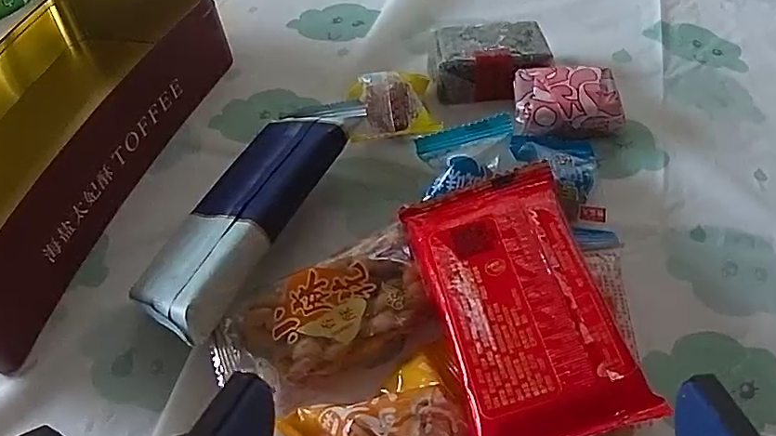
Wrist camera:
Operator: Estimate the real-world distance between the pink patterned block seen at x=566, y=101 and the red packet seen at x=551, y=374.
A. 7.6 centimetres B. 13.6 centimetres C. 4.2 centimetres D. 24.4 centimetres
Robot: B.
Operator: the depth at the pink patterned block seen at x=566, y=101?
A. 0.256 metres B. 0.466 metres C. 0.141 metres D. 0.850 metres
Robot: A.
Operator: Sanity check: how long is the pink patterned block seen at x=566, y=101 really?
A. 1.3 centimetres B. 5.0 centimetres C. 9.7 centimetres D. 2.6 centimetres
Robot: B.
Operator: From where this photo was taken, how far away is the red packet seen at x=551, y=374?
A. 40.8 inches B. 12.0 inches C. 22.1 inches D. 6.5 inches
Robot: D.
